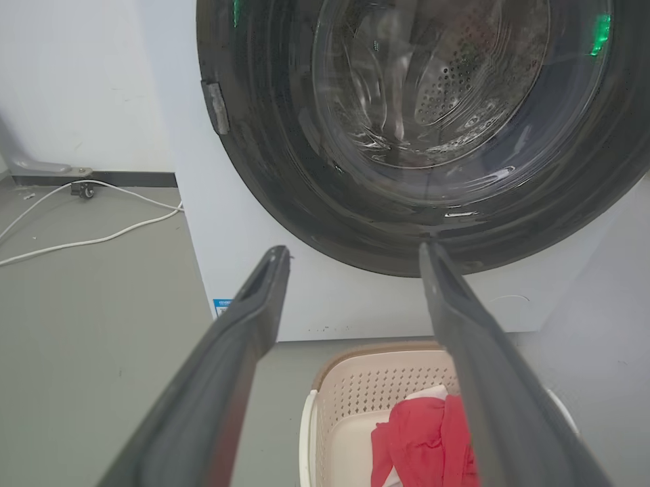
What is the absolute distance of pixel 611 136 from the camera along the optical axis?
338 mm

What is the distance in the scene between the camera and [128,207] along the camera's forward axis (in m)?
1.017

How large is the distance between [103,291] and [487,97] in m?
0.824

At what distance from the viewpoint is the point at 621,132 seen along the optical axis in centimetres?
33.1

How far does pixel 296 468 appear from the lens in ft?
1.612

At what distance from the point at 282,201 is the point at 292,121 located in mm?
92

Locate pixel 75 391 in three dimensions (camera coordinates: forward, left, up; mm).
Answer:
(590, 413, -247)

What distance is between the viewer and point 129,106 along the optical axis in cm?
94.7

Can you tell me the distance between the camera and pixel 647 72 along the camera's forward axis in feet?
0.959

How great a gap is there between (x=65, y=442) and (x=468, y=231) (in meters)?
0.669

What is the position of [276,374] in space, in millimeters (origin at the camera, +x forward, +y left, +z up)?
(605, 84, -230)

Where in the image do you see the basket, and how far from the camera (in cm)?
(365,396), 51.2 cm

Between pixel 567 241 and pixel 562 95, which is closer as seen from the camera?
pixel 562 95

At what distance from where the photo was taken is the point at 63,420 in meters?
0.555

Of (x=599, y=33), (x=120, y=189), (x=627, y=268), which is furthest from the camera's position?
(x=120, y=189)

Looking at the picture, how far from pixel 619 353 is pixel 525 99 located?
1.893ft

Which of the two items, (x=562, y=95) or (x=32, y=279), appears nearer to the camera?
(x=562, y=95)

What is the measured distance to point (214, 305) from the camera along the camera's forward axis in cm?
56.0
